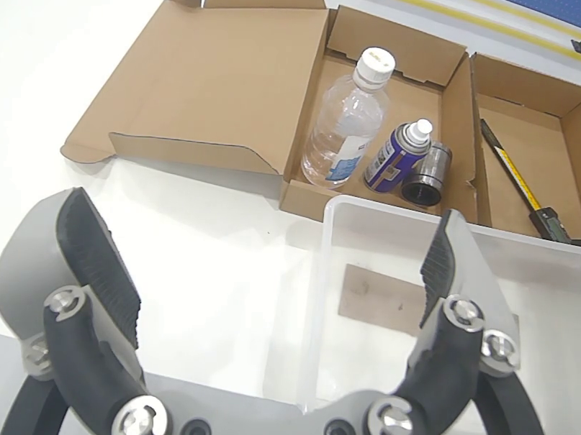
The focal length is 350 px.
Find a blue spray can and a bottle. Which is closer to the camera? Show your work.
Blue spray can: at (407, 145), depth ≈ 36.4 cm
Bottle: at (352, 108), depth ≈ 31.9 cm
Depths: 31.9 < 36.4
Closer: bottle
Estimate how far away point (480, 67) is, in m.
0.522
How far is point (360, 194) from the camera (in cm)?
44.1
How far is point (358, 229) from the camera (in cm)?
36.8
